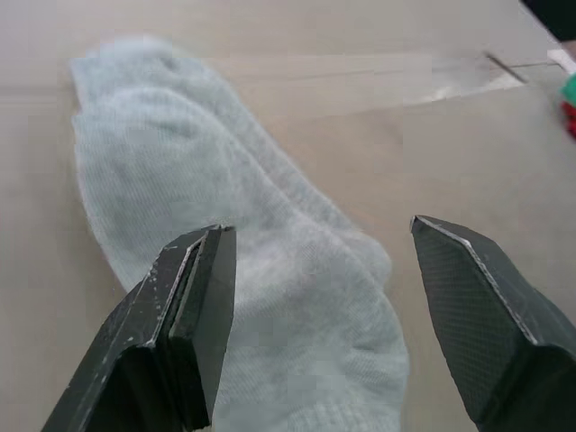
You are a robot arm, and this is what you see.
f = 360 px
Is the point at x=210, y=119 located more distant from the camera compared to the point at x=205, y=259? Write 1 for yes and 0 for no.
1
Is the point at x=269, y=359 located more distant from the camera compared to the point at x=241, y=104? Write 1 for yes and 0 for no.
0
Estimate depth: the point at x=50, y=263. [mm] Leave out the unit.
124
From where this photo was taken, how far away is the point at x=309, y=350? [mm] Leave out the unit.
140
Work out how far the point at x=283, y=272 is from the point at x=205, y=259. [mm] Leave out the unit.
75
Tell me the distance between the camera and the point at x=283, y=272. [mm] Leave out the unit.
145
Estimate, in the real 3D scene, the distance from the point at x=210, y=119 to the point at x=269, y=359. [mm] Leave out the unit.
107
